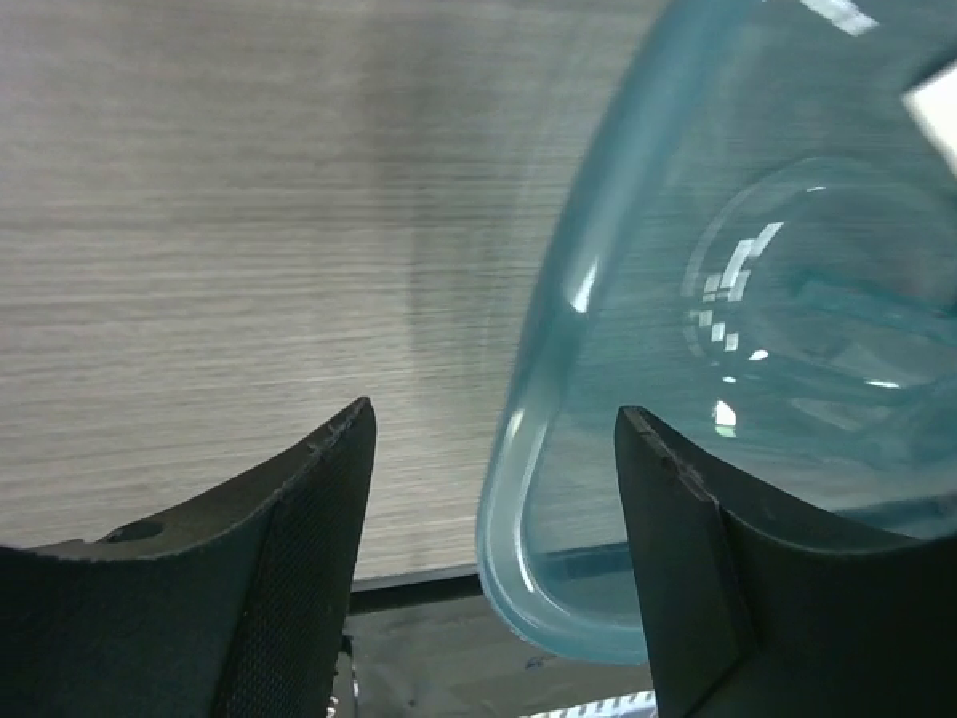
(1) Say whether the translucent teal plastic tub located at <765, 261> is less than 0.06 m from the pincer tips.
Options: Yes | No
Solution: No
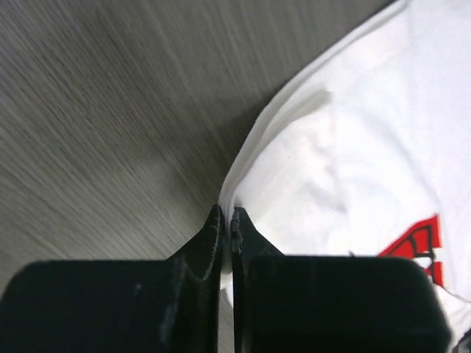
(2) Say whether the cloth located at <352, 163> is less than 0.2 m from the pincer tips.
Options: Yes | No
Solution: Yes
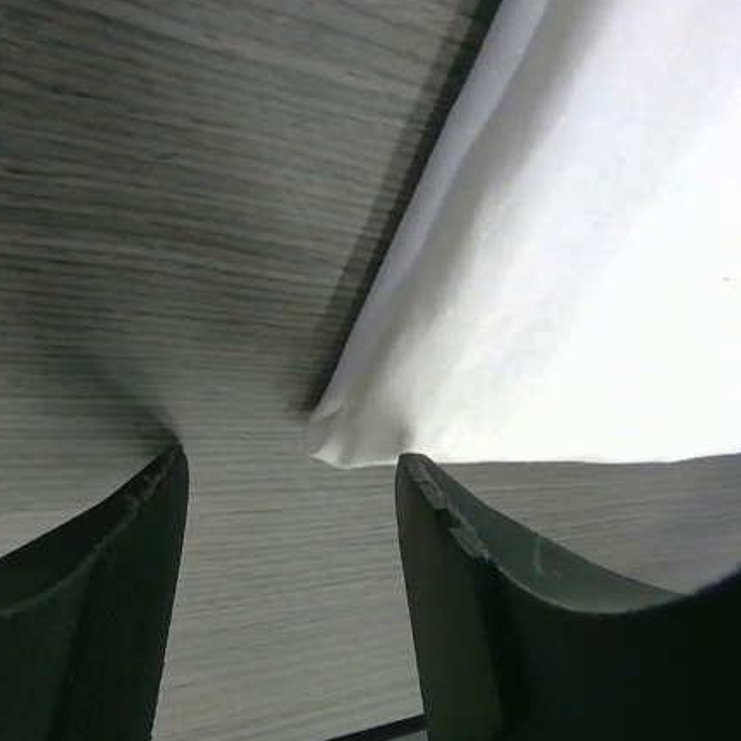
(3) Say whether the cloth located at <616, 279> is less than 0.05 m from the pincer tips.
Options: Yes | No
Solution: No
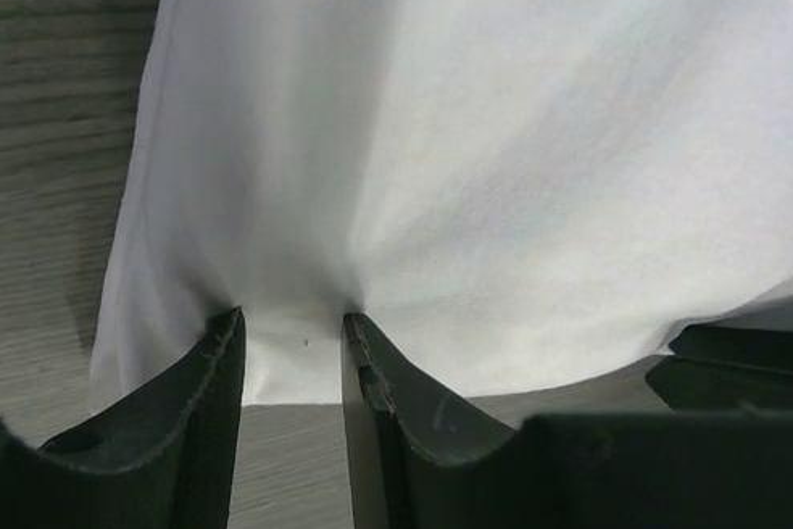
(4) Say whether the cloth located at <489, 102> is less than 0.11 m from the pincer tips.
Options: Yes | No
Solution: Yes
